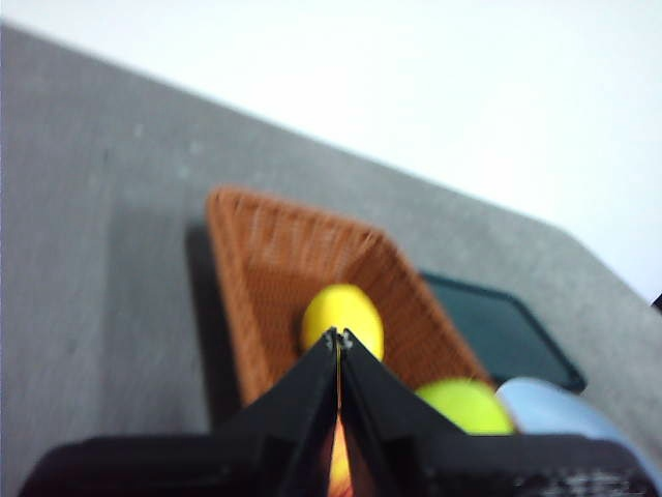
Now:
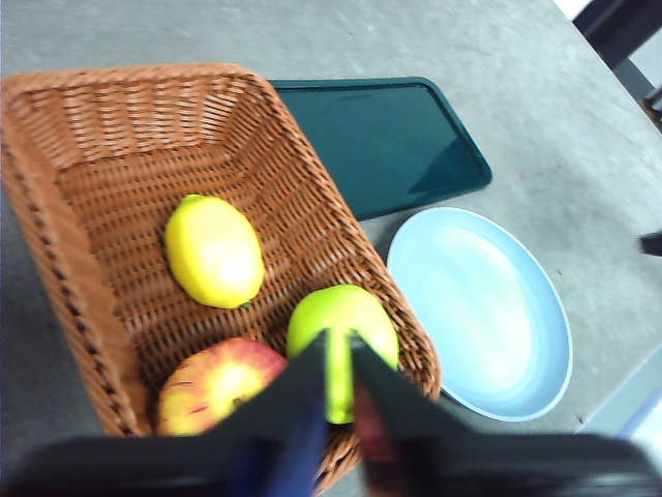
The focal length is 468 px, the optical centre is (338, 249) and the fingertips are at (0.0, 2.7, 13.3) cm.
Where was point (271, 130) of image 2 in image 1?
[391, 275]
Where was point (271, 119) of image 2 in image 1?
[392, 266]
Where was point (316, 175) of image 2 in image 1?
[426, 306]
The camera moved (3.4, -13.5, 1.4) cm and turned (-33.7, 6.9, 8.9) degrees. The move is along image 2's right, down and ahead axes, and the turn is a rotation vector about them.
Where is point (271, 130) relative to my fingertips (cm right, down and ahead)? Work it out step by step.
In image 1: (391, 275)
Lens distortion: small
Without the rotation = (391, 275) rotated by (33.7, -6.9, -8.9) degrees = (316, -31)
Disparity in y = -31 - 130 = -161 px
Pixels from centre = -31 - 249 = -280 px
Depth = (focal length * move down - pixels from centre * move ahead) / disparity = (468 * (-13.5) - (-280) * 1.4) / (-161) = (-6318 - (-392)) / (-161) = -5926 / (-161) = 36.8 cm
Right of the camera = (x - centre x) * depth / focal length = (271 - 338) * 36.8 / 468 = -5.3 cm
Down from the camera = (y - centre y) * depth / focal length = (130 - 249) * 36.8 / 468 = -9.4 cm
Offset = (right, down, depth) - fingertips = (-5.3, -9.4, 36.8) - (0.0, 2.7, 13.3) = (-5.3, -12.1, 23.5) cm
Is that point where the fingertips would close? no
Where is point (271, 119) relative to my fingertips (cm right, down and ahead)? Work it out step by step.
In image 1: (392, 266)
Lens distortion: small
Without the rotation = (392, 266) rotated by (33.7, -6.9, -8.9) degrees = (316, -43)
Disparity in y = -43 - 119 = -162 px
Pixels from centre = -43 - 249 = -292 px
Depth = (focal length * move down - pixels from centre * move ahead) / disparity = (468 * (-13.5) - (-292) * 1.4) / (-162) = (-6318 - (-408.8)) / (-162) = -5909.2 / (-162) = 36.5 cm
Right of the camera = (x - centre x) * depth / focal length = (271 - 338) * 36.5 / 468 = -5.2 cm
Down from the camera = (y - centre y) * depth / focal length = (119 - 249) * 36.5 / 468 = -10.1 cm
Offset = (right, down, depth) - fingertips = (-5.2, -10.1, 36.5) - (0.0, 2.7, 13.3) = (-5.2, -12.8, 23.2) cm
Is that point where the fingertips would close? no
